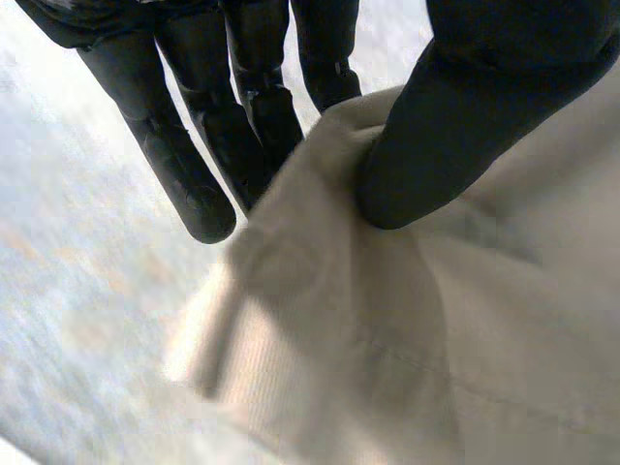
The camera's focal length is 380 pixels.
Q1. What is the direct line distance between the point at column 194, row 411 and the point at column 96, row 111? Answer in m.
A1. 0.514 metres.

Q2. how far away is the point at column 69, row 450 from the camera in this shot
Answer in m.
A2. 0.572 metres.

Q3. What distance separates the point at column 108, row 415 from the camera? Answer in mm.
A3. 586 millimetres.

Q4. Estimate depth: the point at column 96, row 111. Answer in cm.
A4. 61.9 centimetres.

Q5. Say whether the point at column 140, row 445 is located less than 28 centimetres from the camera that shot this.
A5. No.

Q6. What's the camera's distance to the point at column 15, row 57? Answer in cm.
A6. 60.4 centimetres.

